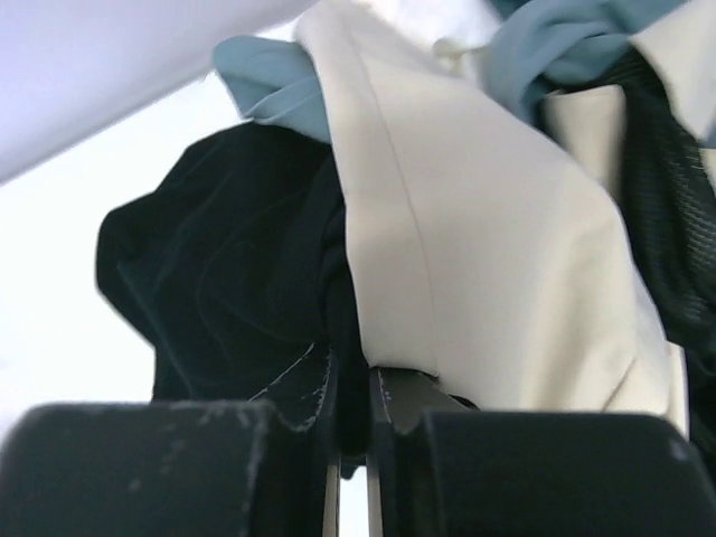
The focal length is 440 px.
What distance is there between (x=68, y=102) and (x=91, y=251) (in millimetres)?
161

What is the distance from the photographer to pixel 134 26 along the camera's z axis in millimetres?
384

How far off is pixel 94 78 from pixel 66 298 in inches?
10.00

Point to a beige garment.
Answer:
[470, 258]

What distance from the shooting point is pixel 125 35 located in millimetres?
391

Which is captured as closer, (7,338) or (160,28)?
(160,28)

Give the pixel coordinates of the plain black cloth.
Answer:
[224,280]

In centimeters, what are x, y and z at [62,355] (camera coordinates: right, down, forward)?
(-35.9, 9.7, 52.2)

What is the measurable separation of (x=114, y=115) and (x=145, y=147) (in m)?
0.06

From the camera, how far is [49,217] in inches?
20.44

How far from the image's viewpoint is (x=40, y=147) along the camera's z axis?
511 mm

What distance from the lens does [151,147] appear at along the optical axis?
18.67 inches

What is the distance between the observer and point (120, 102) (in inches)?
18.88

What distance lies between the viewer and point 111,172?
491mm

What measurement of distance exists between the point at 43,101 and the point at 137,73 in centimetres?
9.8

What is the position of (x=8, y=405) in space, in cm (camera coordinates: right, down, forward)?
(-44.7, 16.7, 55.0)

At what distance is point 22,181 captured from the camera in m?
0.53
